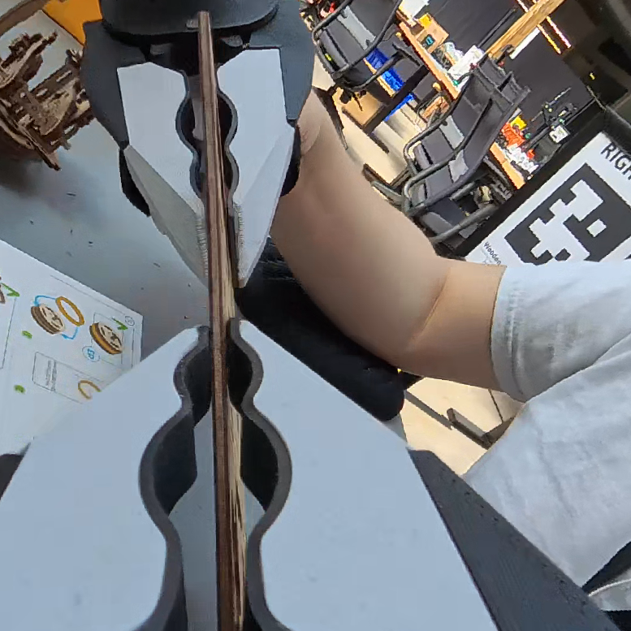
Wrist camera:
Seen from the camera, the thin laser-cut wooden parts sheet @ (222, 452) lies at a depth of 13 cm.
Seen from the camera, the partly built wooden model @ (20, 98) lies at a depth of 34 cm.
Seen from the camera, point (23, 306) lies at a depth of 30 cm.
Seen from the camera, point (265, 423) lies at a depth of 10 cm.
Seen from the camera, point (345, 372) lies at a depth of 49 cm.
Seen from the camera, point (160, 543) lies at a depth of 8 cm.
